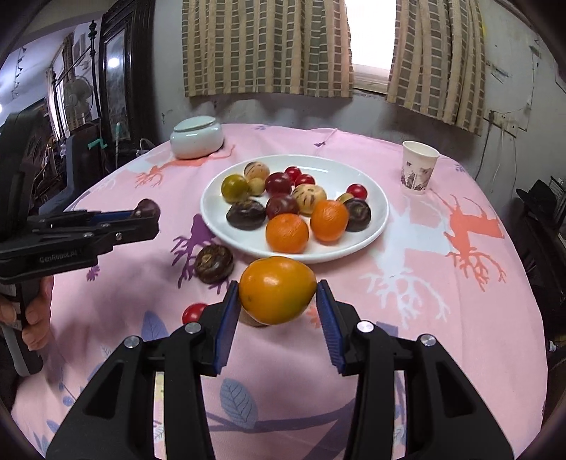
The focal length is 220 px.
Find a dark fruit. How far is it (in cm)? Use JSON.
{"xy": [214, 264], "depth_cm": 20.7}
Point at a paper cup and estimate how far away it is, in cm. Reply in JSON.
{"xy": [419, 172], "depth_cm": 30.7}
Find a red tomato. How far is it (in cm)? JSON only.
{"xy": [193, 311], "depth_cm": 16.5}
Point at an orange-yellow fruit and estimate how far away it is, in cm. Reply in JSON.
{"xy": [277, 290], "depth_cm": 10.3}
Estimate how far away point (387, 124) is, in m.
0.84
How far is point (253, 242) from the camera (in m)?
0.25
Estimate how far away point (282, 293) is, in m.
0.10
